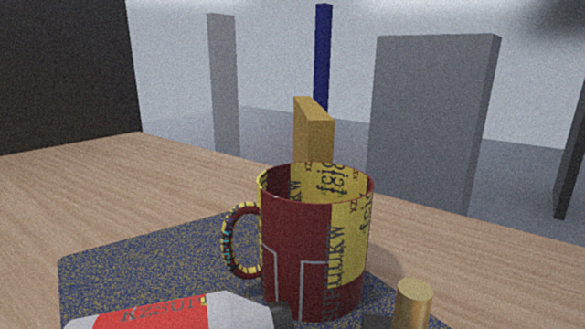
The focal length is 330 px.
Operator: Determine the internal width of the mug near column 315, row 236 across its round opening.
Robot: About 3.7 in
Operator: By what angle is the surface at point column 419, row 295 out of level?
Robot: About 1°
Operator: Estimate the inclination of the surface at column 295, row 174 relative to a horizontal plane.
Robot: About 90°
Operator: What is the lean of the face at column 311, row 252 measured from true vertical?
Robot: About 0°
